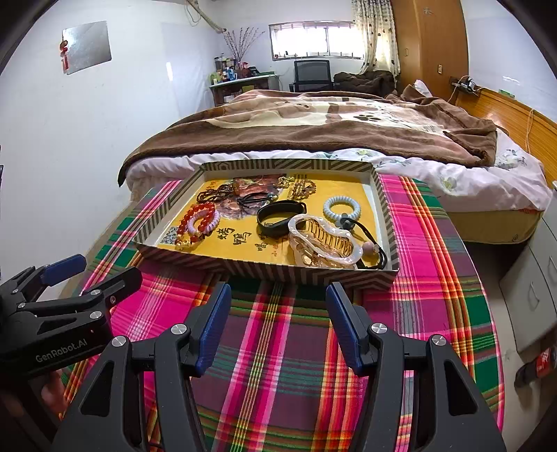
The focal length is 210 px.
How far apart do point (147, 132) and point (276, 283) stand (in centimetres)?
175.8

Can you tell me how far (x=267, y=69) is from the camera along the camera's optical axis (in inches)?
83.01

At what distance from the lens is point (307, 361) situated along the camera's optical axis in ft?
0.516

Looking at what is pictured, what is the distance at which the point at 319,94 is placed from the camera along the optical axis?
4.826 feet

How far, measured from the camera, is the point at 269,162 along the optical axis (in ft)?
1.238

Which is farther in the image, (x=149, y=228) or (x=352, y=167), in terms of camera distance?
(x=352, y=167)

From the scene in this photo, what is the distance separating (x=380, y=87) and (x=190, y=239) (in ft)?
8.009

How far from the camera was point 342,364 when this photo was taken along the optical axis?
0.150 meters

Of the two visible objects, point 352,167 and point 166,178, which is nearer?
point 352,167

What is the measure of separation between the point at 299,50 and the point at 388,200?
2.725 meters

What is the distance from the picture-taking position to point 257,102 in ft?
3.420

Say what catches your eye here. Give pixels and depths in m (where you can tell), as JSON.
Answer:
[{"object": "black band", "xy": [279, 217]}, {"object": "red bead bracelet", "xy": [195, 217]}, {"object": "striped cardboard tray", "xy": [265, 269], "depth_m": 0.205}, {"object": "pale blue coil ring", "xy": [341, 209]}]

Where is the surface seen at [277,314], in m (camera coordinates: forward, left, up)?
(0.195, -0.001, -0.078)

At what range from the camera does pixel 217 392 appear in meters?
0.141

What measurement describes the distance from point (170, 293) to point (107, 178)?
1.402m

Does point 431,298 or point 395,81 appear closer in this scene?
point 431,298

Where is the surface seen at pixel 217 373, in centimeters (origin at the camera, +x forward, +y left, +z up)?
(15.4, 5.2, -12.4)

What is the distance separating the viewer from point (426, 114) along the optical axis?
3.421ft
